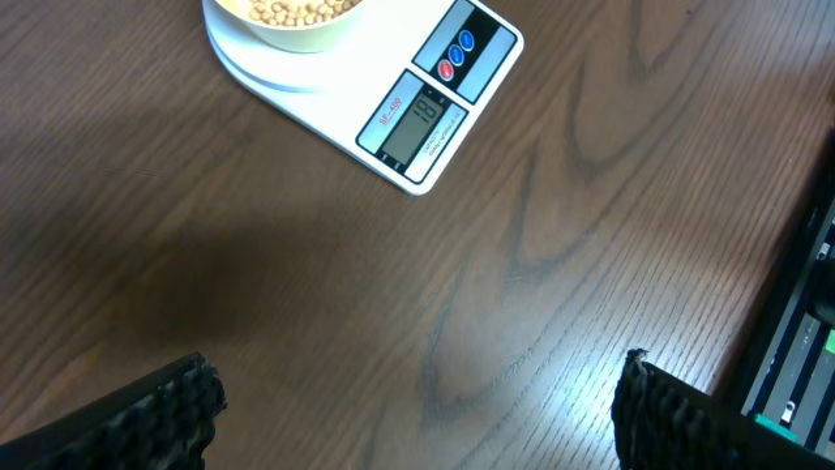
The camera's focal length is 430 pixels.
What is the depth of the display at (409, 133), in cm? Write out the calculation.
Physical size ~ 5.0 cm
Edge pixels: (394, 157), (432, 101)
Apparent size = sqrt((432 - 394)**2 + (157 - 101)**2) = 68 px
Distance = focal length * physical size / apparent size = 430 * 5.0 / 68 = 31.6 cm
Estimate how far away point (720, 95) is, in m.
0.338
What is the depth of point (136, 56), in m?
0.320
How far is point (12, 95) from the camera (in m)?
0.311
